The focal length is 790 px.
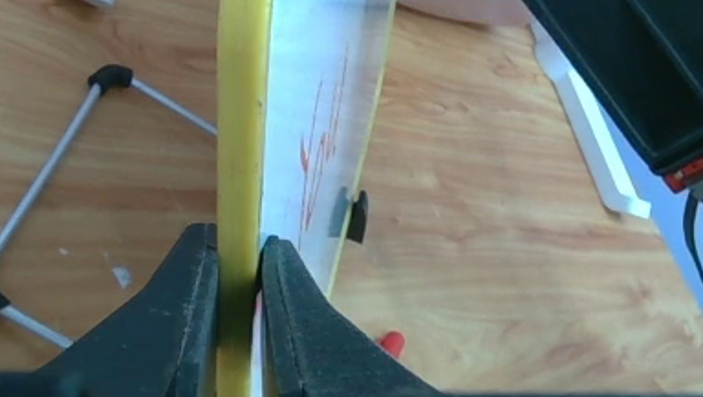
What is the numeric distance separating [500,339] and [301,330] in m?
0.45

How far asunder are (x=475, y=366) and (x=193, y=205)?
8.24 inches

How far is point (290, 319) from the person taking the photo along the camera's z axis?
3.96 inches

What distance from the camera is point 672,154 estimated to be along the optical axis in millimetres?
254

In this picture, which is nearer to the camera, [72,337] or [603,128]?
[72,337]

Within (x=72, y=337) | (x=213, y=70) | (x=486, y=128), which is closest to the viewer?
(x=72, y=337)

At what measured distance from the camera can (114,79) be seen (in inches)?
15.32

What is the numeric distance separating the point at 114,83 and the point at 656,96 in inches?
10.03

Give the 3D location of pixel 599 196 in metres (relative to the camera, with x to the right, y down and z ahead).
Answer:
(0.223, -0.003, 0.761)

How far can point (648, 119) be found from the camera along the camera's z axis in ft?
0.84

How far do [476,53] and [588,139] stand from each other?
0.14m

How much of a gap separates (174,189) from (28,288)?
0.334 ft

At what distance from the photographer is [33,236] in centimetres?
32.0

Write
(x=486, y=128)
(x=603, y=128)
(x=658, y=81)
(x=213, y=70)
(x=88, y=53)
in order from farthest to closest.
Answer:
(x=603, y=128) → (x=486, y=128) → (x=213, y=70) → (x=88, y=53) → (x=658, y=81)

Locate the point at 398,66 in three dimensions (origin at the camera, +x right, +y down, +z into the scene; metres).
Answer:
(0.034, -0.102, 0.615)

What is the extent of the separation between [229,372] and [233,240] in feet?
0.07

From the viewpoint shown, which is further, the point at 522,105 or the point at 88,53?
the point at 522,105

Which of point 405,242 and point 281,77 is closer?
point 281,77

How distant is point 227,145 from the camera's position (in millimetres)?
108

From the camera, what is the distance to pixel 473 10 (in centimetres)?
68.4

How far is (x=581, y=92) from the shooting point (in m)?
0.81

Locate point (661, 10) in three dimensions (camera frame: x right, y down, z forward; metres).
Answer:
(0.089, -0.055, 0.239)

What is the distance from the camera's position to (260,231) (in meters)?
0.13
